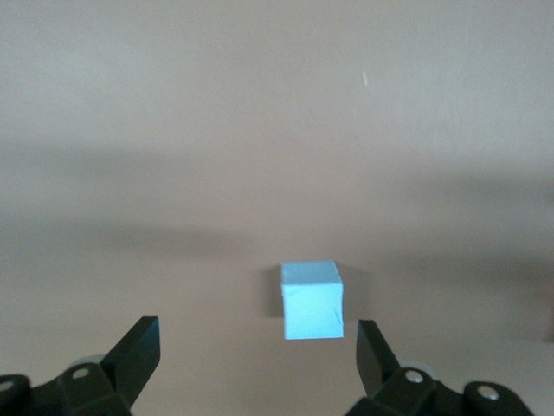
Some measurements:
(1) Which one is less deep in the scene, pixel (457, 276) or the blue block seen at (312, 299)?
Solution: blue block seen at (312, 299)
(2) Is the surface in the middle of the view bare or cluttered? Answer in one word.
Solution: Bare
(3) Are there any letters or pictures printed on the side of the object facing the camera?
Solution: No, that side looks plain, with no letters or pictures on it.
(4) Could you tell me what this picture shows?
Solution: A light blue block sits on a plain greyish-beige surface, with the black fingers of a gripper reaching in from the bottom corners.
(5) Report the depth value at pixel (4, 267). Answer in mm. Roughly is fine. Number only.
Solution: 370
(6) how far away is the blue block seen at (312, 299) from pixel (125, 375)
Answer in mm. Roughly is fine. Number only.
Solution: 206
